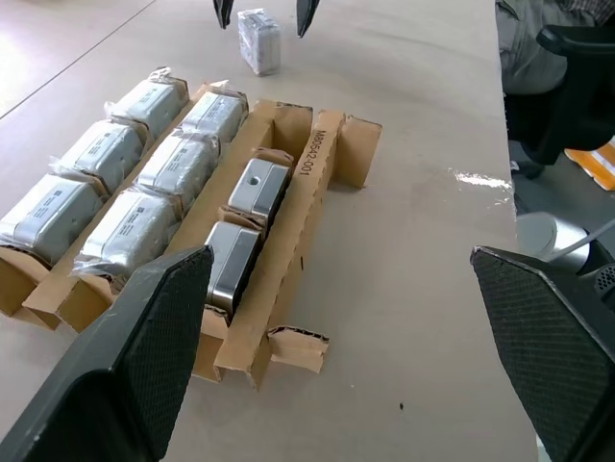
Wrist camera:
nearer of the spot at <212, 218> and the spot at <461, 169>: the spot at <212, 218>
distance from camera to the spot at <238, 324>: 16.0 centimetres
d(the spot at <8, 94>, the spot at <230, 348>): 29.1 centimetres
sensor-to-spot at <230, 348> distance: 15.3 centimetres
